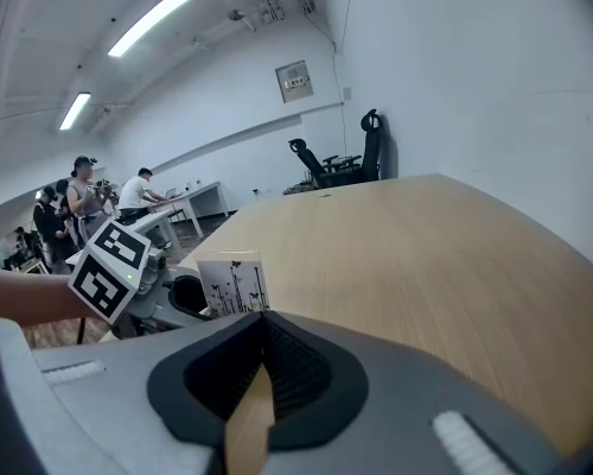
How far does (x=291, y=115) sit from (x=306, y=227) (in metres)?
2.497

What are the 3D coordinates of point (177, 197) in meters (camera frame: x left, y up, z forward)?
(1.807, 0.598, 2.329)

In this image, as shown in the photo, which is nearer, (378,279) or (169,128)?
(378,279)

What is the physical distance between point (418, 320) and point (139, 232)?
1598 mm

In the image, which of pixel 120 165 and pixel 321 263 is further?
pixel 120 165

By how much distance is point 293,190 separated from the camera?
104.61 inches

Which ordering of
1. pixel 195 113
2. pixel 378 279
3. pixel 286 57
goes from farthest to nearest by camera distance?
pixel 195 113
pixel 286 57
pixel 378 279

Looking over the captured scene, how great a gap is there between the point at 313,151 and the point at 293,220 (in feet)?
7.580

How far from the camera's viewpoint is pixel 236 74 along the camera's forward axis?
1.976 metres

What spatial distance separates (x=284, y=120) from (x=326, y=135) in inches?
26.68

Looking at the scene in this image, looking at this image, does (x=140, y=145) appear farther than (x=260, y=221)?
Yes

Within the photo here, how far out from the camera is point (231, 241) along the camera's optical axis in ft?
1.767

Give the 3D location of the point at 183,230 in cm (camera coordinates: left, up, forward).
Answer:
(211.7, 10.1, 296.4)

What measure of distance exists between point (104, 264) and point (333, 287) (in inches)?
12.28

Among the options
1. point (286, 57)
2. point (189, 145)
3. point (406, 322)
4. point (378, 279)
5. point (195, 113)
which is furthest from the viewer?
point (189, 145)

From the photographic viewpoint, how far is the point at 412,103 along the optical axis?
771 mm

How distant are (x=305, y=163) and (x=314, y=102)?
964mm

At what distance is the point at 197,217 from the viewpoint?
3437mm

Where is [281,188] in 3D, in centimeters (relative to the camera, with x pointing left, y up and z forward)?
(23.7, 82.4, 293.4)

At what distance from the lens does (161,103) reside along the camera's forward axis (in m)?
2.195

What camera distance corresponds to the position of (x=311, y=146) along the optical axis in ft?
8.219

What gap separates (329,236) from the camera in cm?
45.3

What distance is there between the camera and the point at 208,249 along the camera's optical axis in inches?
20.47
